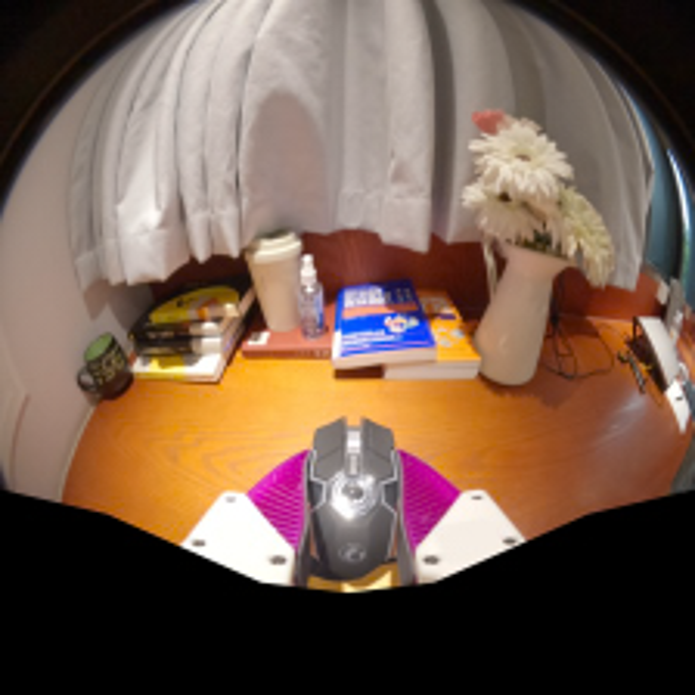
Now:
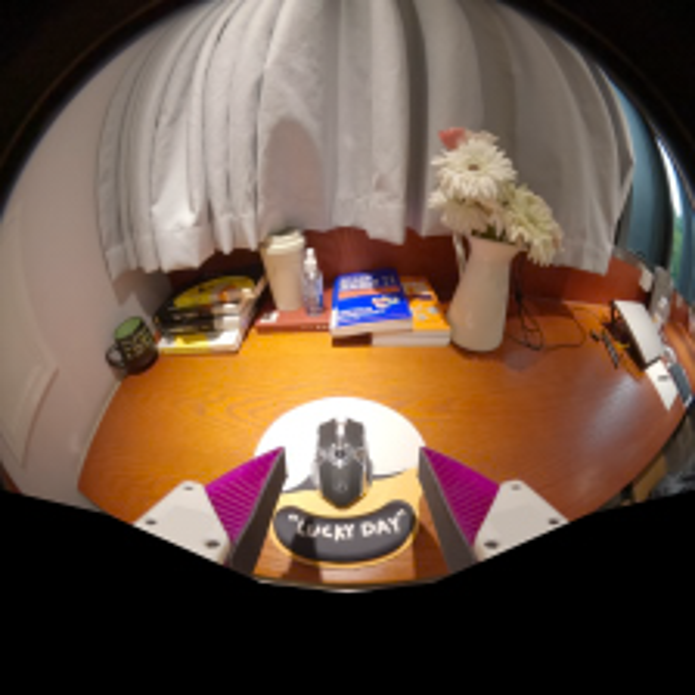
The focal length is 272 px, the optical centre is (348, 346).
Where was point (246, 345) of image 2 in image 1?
[230, 374]
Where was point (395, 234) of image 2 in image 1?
[418, 238]
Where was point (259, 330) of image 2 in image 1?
[245, 354]
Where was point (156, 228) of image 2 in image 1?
[120, 230]
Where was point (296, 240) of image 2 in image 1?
[290, 244]
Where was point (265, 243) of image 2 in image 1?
[251, 248]
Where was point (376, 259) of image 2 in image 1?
[387, 269]
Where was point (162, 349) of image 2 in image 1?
[137, 372]
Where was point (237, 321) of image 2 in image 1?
[218, 343]
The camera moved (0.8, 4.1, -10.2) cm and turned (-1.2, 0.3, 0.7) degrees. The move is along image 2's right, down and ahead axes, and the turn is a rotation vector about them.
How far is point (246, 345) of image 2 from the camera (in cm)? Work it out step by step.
In image 1: (230, 374)
Lens distortion: too large to triangulate
Depth ≈ 52.1 cm
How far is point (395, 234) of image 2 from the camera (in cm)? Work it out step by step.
In image 1: (418, 238)
Lens distortion: too large to triangulate
Depth ≈ 41.6 cm
